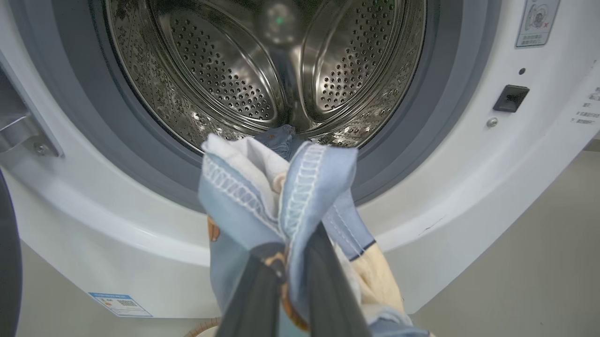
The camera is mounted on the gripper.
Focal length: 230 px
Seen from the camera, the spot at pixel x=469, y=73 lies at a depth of 15.8 centimeters.
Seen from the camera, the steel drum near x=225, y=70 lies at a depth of 45.4 centimeters.
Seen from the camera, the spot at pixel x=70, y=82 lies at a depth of 14.6 centimeters.
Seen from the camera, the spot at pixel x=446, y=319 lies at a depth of 43.8 centimeters.
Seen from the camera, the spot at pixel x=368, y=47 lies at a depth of 40.3 centimeters.
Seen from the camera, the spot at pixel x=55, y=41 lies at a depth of 13.0 centimeters.
